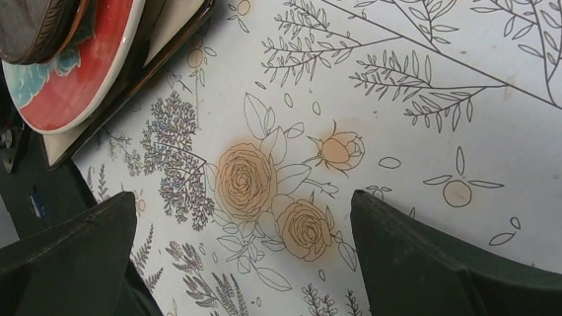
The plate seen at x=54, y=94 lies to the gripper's left.
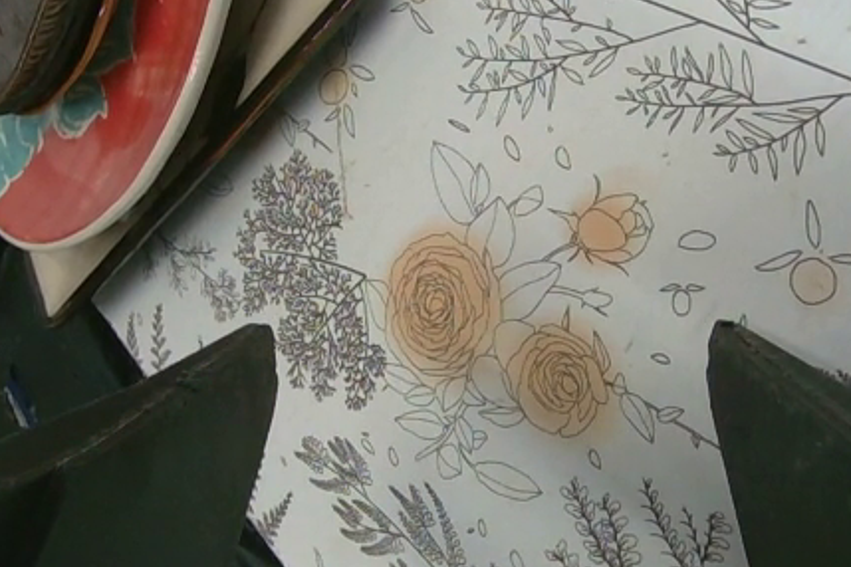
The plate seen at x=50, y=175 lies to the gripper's left.
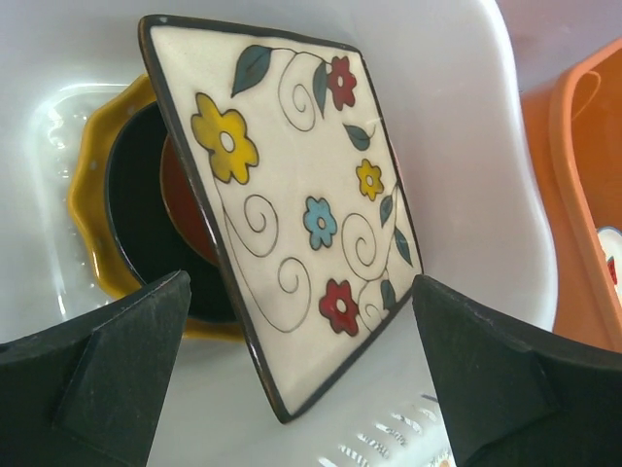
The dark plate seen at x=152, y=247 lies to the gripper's left.
